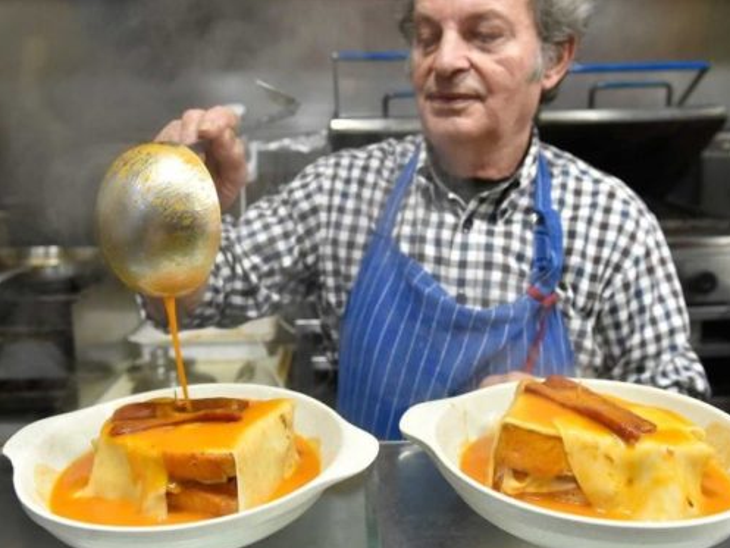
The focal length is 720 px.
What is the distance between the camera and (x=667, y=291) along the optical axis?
5.19 ft

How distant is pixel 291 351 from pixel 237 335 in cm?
19

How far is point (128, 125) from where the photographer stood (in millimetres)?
3142

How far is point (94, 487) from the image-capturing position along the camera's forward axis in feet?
2.51

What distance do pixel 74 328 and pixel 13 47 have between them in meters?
1.60

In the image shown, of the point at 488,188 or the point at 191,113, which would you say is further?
the point at 488,188

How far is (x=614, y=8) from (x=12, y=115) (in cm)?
284

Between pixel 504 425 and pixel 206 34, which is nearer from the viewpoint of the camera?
pixel 504 425

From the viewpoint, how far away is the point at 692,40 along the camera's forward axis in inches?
140

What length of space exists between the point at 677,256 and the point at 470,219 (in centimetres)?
132

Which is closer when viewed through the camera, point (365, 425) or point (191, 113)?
point (191, 113)

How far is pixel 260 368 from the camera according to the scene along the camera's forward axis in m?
2.43

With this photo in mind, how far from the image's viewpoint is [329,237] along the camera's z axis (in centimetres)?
176

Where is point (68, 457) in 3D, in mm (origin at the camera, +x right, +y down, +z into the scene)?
(-331, 205, 816)

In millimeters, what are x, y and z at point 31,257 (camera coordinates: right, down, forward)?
(-1301, -64, 2840)

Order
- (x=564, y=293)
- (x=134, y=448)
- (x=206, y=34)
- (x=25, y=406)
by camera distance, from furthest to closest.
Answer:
1. (x=206, y=34)
2. (x=25, y=406)
3. (x=564, y=293)
4. (x=134, y=448)

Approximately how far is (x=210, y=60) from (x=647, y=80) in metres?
2.10

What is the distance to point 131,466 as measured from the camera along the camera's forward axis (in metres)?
0.73

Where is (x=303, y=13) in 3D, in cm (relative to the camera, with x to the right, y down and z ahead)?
(-26, -112, 309)

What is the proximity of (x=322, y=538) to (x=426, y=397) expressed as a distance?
0.82 metres

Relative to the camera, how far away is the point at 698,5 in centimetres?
352

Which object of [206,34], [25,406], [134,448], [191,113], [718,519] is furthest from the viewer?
[206,34]

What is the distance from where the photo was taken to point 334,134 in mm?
2526
